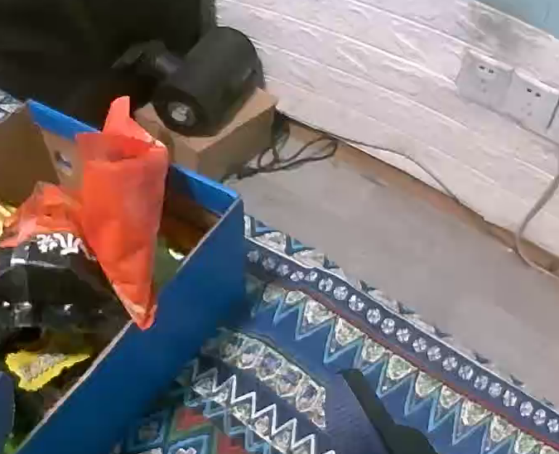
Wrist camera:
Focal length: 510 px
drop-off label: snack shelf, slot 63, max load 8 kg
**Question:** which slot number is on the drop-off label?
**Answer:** the label says slot 63.

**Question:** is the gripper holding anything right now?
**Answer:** no, it doesn't look like the gripper is holding anything.

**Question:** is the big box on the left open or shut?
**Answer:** it's open at the top.

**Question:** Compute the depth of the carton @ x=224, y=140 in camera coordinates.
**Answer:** 92.6 cm

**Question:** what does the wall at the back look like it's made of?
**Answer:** it looks like white-painted brick or brick-textured panels.

